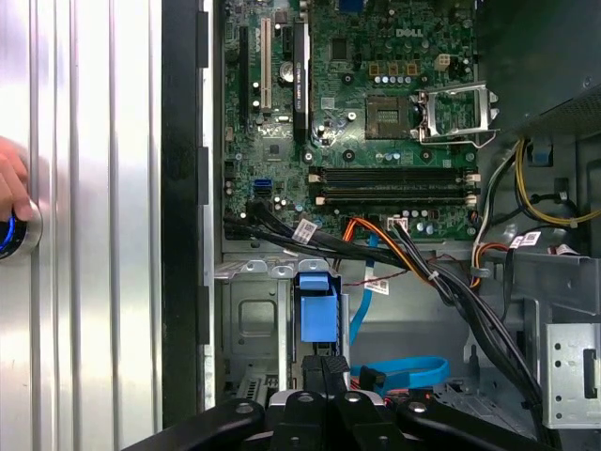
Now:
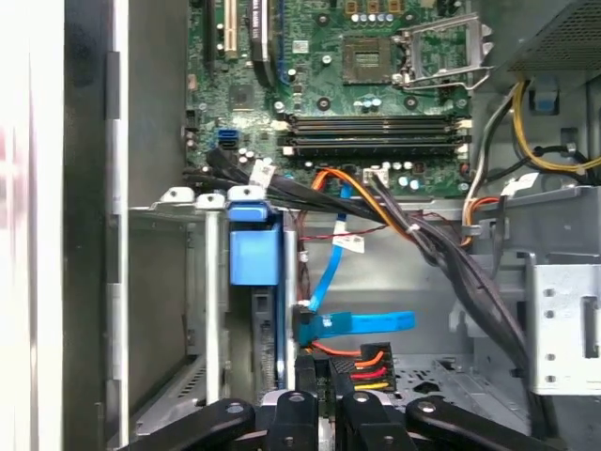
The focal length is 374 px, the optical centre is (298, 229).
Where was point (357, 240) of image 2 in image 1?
[383, 283]
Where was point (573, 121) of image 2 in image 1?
[564, 172]
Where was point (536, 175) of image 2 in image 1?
[539, 233]
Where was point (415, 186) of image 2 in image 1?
[430, 231]
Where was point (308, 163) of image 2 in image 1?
[336, 211]
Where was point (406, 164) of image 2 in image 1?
[422, 212]
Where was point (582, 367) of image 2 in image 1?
[584, 406]
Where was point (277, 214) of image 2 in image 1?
[334, 279]
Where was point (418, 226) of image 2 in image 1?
[437, 273]
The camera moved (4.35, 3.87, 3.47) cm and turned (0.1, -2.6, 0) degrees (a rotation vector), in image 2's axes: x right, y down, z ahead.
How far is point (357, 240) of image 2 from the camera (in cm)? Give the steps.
Same point in image 1: (383, 283)
Lens distortion: small
Without the rotation = (383, 283) rotated by (-0.1, 2.6, 0) degrees = (401, 284)
Shift in x = 401 - 357 = 44 px
Pixels from centre = 401 - 298 = 103 px
Depth = (focal length · move right - pixels from centre · move ahead) / shift = (374 · 4.35 - 103 · 3.47) / 44 = (1626.9 - 357.41) / 44 = 1269.49 / 44 = 28.9 cm
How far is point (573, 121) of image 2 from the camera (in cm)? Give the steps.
Same point in image 1: (564, 172)
Lens distortion: small
Without the rotation = (564, 172) rotated by (-0.1, 2.6, 0) degrees = (590, 171)
Shift in y = 171 - 121 = 50 px
Pixels from centre = 171 - 229 = -58 px
Depth = (focal length · move down - pixels from centre · move ahead) / shift = (374 · 3.87 - (-58) · 3.47) / 50 = (1447.38 - (-201.26)) / 50 = 1648.64 / 50 = 33.0 cm
